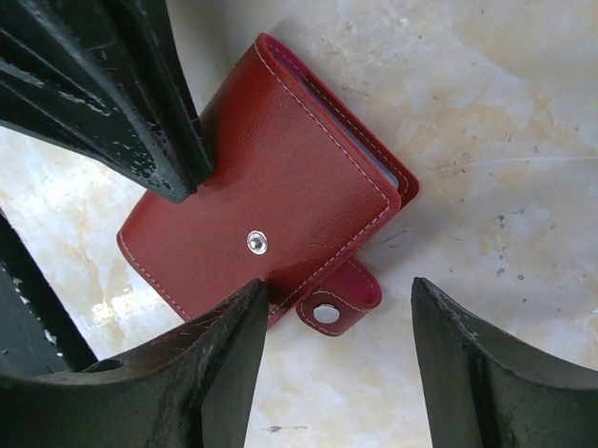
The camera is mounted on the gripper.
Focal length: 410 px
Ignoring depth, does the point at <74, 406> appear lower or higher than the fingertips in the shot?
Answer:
lower
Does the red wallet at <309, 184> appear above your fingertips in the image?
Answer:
yes
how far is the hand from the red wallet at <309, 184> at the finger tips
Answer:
4.0 cm
